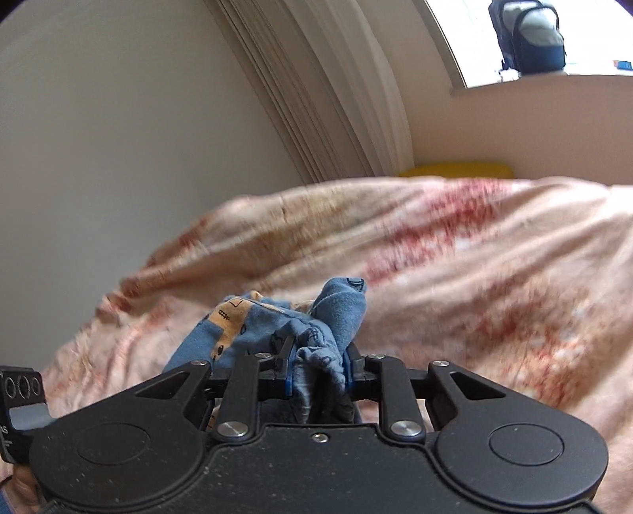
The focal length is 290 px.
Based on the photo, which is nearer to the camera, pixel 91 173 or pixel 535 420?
pixel 535 420

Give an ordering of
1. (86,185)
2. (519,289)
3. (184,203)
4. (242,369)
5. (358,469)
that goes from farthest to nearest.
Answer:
1. (184,203)
2. (86,185)
3. (519,289)
4. (242,369)
5. (358,469)

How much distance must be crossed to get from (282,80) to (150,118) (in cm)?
92.4

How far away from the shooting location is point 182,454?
0.046 metres

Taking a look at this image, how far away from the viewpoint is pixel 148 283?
625 mm

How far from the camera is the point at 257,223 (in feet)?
1.461

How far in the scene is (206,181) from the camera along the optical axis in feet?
6.050

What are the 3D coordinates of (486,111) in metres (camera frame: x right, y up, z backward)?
(0.802, 0.782, -1.123)

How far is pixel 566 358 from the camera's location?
123mm

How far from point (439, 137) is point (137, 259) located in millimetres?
1943

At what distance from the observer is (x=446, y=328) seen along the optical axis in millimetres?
192

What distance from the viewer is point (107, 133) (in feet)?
4.454

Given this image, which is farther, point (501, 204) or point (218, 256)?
point (218, 256)

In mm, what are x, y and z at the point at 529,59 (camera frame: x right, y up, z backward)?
(971, 989, -838)

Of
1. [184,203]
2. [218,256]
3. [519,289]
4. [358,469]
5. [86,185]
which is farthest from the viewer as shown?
[184,203]

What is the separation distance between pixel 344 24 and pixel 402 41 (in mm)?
317

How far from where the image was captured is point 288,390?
0.311 feet

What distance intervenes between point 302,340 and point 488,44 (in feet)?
5.709

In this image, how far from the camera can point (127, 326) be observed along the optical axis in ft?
1.900

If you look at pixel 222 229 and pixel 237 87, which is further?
pixel 237 87

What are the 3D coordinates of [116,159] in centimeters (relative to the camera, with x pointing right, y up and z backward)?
(-128.1, 70.6, -143.6)

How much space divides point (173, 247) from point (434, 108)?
140.1cm

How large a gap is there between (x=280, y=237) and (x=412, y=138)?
4.690ft
